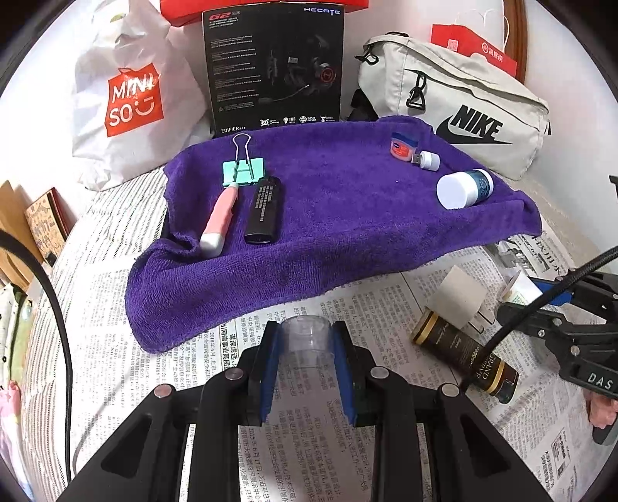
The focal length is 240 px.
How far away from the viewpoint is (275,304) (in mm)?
139

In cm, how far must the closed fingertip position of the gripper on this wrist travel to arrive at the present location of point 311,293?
2.3

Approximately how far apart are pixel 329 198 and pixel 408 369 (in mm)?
150

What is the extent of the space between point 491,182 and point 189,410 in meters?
0.308

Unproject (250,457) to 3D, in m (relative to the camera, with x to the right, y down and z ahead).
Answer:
(-0.025, 0.089, 0.083)

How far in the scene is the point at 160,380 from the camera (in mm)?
106

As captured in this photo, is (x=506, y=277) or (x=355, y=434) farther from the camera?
(x=506, y=277)

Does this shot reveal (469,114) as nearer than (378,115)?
Yes

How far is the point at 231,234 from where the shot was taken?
0.174 meters

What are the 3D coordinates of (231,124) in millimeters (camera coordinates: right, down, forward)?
(-118, -230, 319)

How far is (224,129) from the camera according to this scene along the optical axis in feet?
1.052

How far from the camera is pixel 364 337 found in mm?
126

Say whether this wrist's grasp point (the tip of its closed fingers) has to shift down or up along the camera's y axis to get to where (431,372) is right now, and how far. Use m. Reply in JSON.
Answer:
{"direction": "down", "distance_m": 0.023}

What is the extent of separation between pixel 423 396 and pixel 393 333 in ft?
0.194

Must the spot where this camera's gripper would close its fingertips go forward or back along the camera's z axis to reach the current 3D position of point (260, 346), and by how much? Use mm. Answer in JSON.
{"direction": "back", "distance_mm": 33}

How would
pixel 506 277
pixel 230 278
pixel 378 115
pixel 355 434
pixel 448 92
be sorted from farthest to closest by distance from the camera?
1. pixel 378 115
2. pixel 448 92
3. pixel 506 277
4. pixel 230 278
5. pixel 355 434

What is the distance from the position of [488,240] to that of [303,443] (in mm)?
214

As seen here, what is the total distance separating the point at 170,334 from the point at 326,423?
0.320ft

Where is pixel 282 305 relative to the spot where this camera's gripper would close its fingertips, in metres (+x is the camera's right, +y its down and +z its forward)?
(-0.013, -0.012, 0.009)

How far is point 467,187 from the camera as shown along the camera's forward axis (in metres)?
0.167

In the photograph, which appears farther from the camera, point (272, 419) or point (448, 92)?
point (448, 92)

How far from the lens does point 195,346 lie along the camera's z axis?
122mm

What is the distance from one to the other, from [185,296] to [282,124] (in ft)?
1.115

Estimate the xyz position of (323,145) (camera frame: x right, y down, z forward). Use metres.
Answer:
(0.024, -0.153, 0.268)

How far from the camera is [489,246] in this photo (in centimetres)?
17.1

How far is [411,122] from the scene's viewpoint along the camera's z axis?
280 millimetres

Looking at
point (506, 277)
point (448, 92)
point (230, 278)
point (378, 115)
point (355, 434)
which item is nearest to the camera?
point (355, 434)
